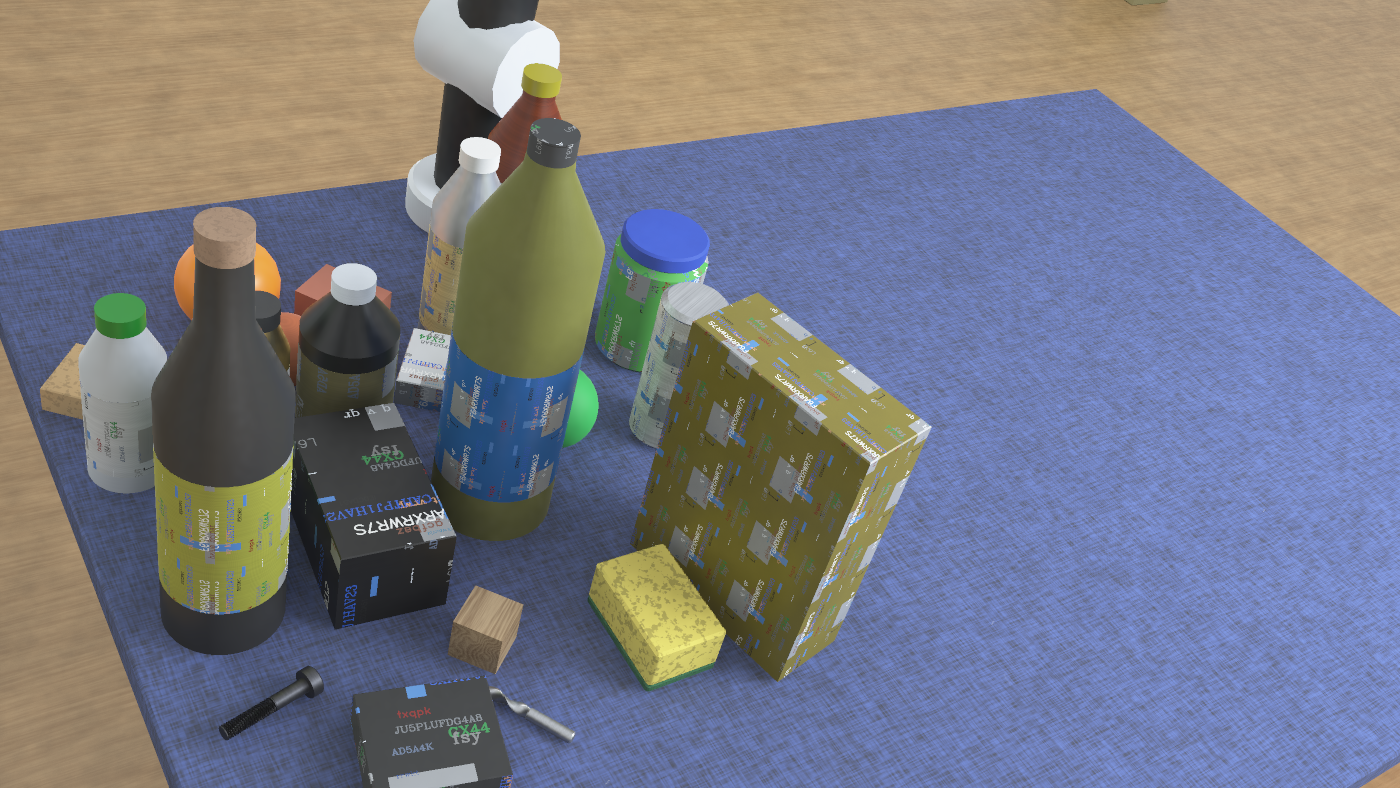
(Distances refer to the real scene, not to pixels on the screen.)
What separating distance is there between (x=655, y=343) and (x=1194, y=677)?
47.7 centimetres

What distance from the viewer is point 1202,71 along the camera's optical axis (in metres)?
3.517

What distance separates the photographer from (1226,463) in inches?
48.82

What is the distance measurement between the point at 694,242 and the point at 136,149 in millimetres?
1490

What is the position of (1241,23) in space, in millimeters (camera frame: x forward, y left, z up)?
(3847, -1526, 1044)

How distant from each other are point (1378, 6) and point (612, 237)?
381.8 centimetres

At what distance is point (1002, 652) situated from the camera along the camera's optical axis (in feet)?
3.288

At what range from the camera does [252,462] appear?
0.753 meters

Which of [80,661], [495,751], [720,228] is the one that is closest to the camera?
[495,751]

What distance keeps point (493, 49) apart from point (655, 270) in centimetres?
22.8

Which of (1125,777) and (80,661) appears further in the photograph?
(80,661)

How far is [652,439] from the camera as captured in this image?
107.2 cm

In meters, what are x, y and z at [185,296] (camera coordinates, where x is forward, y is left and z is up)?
(1.029, 0.388, 0.074)

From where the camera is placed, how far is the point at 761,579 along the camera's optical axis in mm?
907

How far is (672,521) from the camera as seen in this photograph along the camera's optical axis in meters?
0.953

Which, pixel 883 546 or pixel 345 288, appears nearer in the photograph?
pixel 345 288

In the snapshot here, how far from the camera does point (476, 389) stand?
34.87 inches
